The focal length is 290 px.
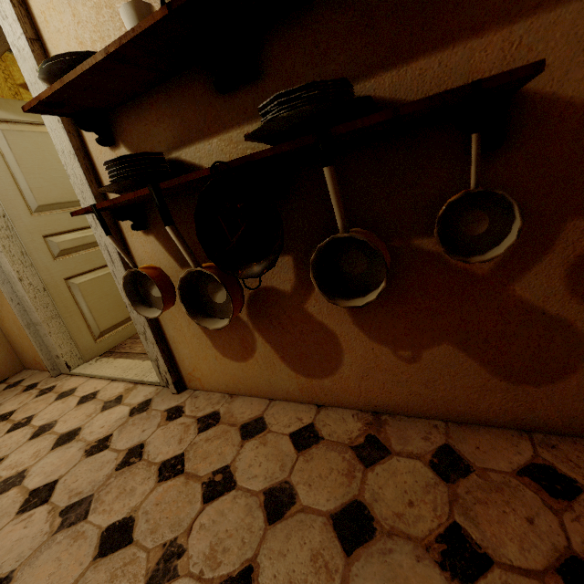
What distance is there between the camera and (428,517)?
0.91 metres

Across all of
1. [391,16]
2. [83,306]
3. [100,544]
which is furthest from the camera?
[83,306]

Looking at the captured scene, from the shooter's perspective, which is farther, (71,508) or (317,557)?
(71,508)

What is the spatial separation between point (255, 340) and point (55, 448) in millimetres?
1299

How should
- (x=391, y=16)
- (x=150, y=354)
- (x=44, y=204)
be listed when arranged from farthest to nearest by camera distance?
1. (x=44, y=204)
2. (x=150, y=354)
3. (x=391, y=16)

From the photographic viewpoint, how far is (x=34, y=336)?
2383 millimetres

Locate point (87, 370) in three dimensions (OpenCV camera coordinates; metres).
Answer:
(-1.70, 0.65, 2.42)

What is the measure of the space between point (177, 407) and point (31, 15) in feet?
6.49

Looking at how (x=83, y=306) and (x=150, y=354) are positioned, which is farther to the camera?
(x=83, y=306)

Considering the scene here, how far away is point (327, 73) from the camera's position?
35.9 inches

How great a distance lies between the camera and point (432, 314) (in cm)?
107

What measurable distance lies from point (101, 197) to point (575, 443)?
7.39 feet

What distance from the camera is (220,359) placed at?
1.65m

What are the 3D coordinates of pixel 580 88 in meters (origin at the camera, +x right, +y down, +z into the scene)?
(0.71, -0.50, 0.72)

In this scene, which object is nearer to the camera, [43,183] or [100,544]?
[100,544]

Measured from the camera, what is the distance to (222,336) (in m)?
1.56

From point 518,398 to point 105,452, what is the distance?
6.21 ft

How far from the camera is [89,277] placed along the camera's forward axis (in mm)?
2623

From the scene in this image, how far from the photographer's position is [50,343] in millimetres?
2396

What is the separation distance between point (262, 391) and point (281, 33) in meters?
1.54

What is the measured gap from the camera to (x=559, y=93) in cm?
73

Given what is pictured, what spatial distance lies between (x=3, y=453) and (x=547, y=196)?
110 inches

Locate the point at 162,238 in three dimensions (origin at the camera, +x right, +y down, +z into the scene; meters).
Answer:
(-0.65, -0.27, 1.46)
